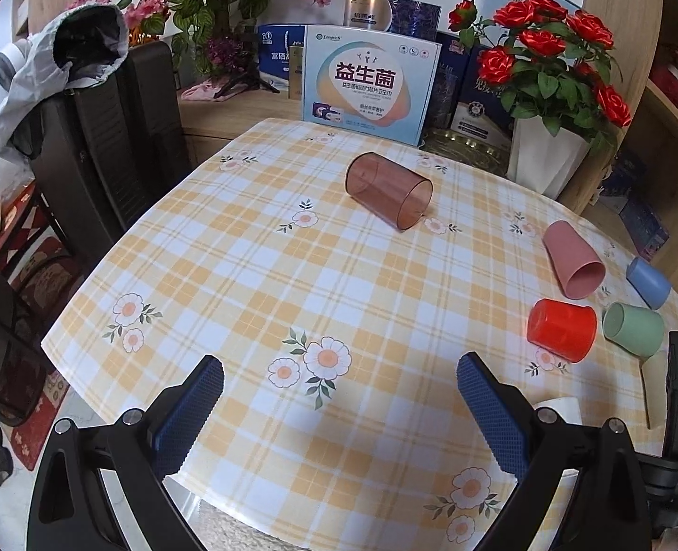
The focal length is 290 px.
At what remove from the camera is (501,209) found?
412 millimetres

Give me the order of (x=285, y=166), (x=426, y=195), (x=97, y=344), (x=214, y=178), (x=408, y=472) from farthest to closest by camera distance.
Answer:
(x=285, y=166) → (x=214, y=178) → (x=426, y=195) → (x=97, y=344) → (x=408, y=472)

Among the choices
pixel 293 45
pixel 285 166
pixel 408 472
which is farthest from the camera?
pixel 293 45

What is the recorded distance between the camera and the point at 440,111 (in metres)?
0.590

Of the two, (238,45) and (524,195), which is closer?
(524,195)

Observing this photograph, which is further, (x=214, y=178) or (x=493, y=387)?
(x=214, y=178)

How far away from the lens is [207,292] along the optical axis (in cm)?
26.9

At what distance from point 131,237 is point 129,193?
304mm

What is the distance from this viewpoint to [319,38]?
43.9 centimetres

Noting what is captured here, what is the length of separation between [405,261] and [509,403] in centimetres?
25.1

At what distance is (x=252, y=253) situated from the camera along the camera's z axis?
0.305 m

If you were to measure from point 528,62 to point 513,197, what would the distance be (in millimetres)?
244

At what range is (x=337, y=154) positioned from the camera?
17.83 inches

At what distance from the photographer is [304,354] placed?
24.1cm

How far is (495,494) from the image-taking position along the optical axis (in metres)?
0.167

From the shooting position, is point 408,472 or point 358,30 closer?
point 408,472

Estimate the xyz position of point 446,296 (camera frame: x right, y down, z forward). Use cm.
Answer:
(11.4, 2.2, 29.3)

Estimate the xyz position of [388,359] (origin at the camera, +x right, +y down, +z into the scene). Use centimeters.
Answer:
(4.4, 7.3, 24.5)

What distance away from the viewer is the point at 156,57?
0.383 metres

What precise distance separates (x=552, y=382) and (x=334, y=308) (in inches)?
9.87

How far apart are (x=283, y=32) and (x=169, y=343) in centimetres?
82.4

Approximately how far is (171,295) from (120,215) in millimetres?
414

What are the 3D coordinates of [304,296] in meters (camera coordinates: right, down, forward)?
(-0.033, 0.021, 0.278)
